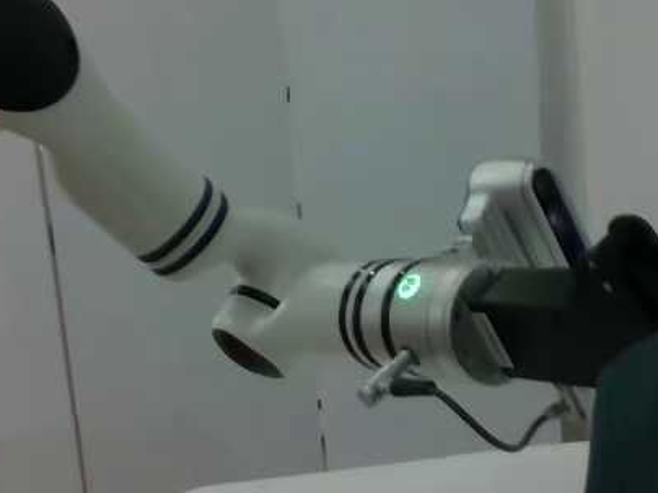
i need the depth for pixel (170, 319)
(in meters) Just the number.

1.627

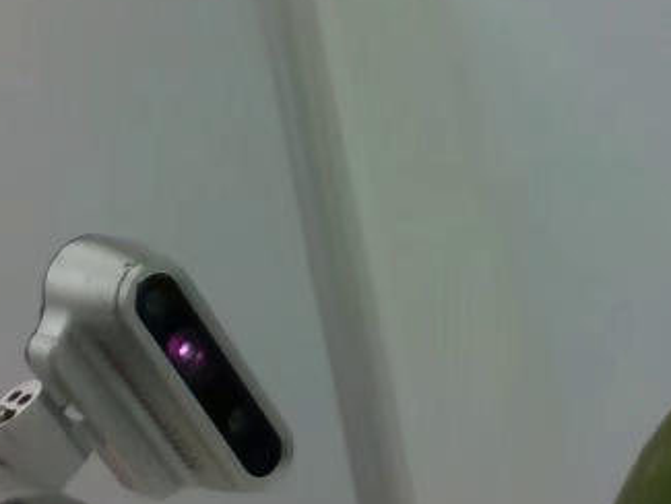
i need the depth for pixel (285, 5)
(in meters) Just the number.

1.136

